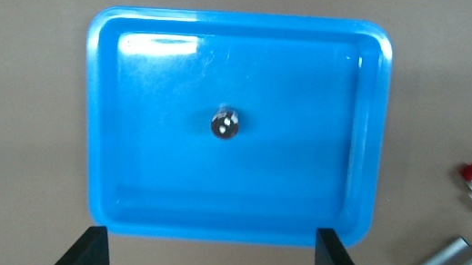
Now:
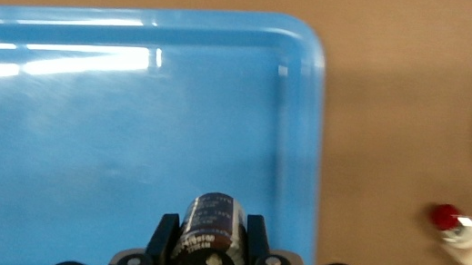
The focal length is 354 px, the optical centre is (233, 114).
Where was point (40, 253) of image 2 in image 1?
[177, 183]
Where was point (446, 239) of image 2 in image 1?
[471, 188]
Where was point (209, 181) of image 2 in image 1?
[301, 137]
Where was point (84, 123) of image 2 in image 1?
[215, 92]
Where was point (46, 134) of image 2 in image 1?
[189, 99]
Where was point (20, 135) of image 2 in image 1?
[170, 99]
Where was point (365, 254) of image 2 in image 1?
[409, 198]
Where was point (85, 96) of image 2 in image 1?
[218, 73]
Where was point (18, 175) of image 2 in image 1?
[167, 127]
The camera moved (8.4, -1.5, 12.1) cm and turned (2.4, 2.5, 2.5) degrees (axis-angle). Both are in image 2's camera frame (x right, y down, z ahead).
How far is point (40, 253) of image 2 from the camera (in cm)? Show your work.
In image 1: (177, 183)
Lens distortion: small
Without the rotation = (177, 183) rotated by (-2.4, -2.5, -2.5) degrees = (164, 202)
Disparity in x = 164 - 40 = 124 px
Pixels from centre = 164 - 233 = -69 px
Depth = (focal length * move right - pixels from centre * move ahead) / disparity = (354 * 8.4 - (-69) * 12.1) / 124 = (2973.6 - (-834.9)) / 124 = 3808.5 / 124 = 30.7 cm
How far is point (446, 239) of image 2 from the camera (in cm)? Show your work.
In image 1: (471, 188)
Lens distortion: small
Without the rotation = (471, 188) rotated by (-2.4, -2.5, -2.5) degrees = (454, 191)
Disparity in y = 191 - 239 = -48 px
Pixels from centre = 191 - 114 = 77 px
Depth = (focal length * move down - pixels from centre * move ahead) / disparity = (354 * (-1.5) - 77 * 12.1) / (-48) = (-531 - 931.7) / (-48) = -1462.7 / (-48) = 30.5 cm
